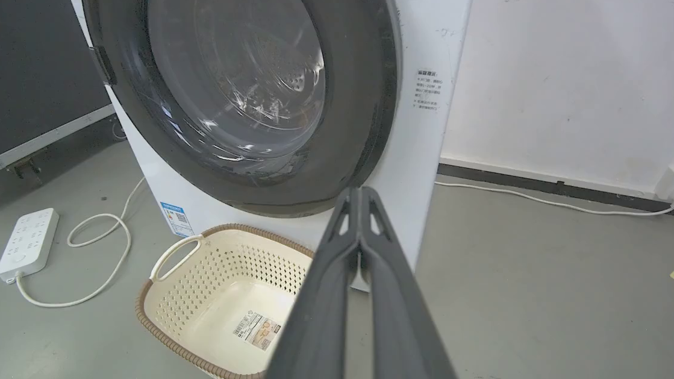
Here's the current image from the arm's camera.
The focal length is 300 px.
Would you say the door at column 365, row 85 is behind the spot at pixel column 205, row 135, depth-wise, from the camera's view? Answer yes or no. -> No.
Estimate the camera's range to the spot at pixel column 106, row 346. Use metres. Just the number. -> 0.585
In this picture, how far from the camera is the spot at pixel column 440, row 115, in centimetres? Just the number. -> 35.1
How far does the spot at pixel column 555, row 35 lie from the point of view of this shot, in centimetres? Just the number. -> 66.8
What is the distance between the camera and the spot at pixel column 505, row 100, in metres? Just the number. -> 0.790
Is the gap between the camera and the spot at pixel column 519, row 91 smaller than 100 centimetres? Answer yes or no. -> Yes.
